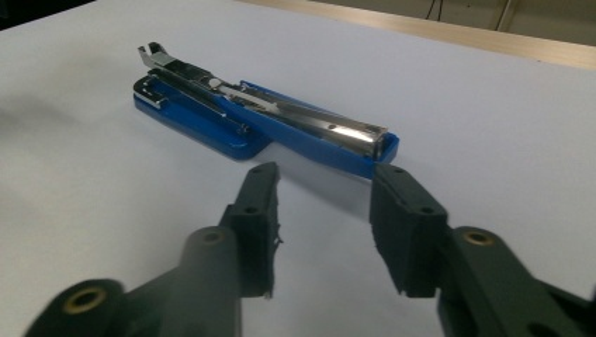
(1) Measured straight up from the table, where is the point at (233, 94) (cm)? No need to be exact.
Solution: 3 cm
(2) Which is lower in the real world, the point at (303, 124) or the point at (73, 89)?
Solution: The point at (73, 89)
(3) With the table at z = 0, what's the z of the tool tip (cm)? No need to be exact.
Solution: 5 cm
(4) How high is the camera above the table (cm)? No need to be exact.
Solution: 13 cm
